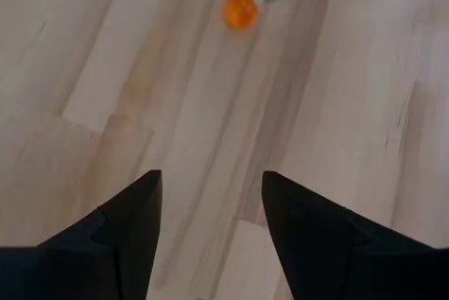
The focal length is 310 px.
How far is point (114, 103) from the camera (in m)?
0.170
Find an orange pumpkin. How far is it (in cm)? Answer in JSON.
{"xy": [241, 7], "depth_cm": 19.9}
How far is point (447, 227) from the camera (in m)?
0.269
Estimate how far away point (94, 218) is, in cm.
6.9
